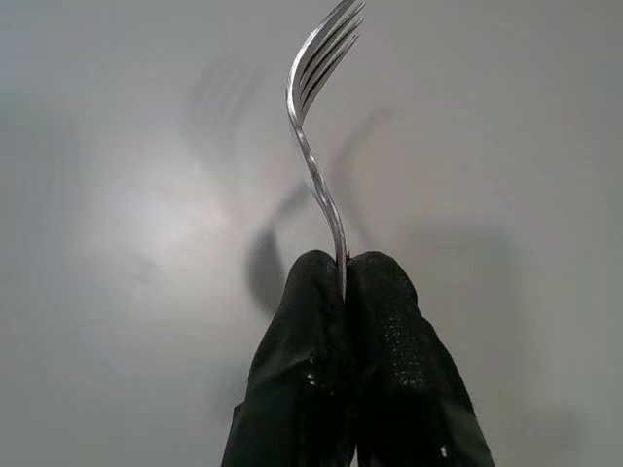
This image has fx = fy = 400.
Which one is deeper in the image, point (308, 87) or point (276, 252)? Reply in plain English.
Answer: Point (276, 252).
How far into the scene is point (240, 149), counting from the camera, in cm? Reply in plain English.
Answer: It's about 15.3 cm away.
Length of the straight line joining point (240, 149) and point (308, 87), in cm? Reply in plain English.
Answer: About 4.7 cm.
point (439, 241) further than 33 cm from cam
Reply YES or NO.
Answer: NO
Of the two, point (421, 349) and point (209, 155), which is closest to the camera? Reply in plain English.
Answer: Looks like point (421, 349).
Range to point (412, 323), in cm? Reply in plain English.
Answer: About 6.8 cm.
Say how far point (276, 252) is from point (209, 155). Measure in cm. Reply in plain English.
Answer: Close to 4.5 cm.
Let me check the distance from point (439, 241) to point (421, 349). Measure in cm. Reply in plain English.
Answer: Around 10.5 cm.
